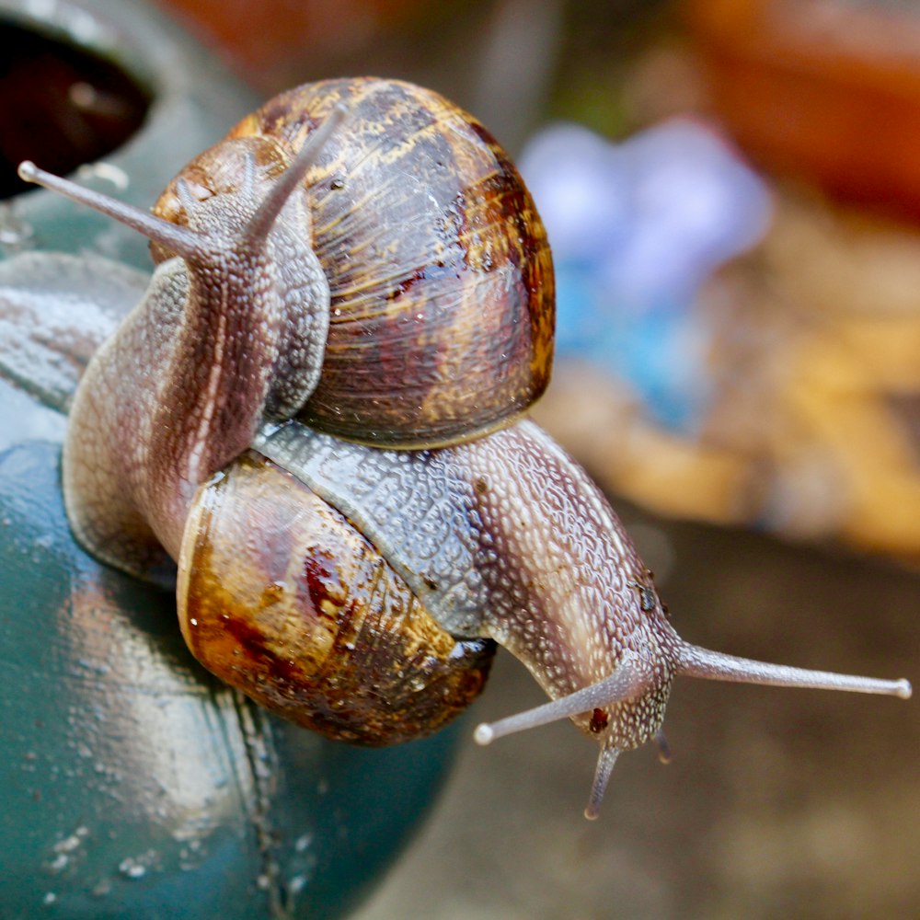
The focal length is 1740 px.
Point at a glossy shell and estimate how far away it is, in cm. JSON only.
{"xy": [414, 263], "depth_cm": 13.2}
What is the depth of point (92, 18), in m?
0.179
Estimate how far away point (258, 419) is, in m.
0.134
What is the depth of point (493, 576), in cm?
14.0
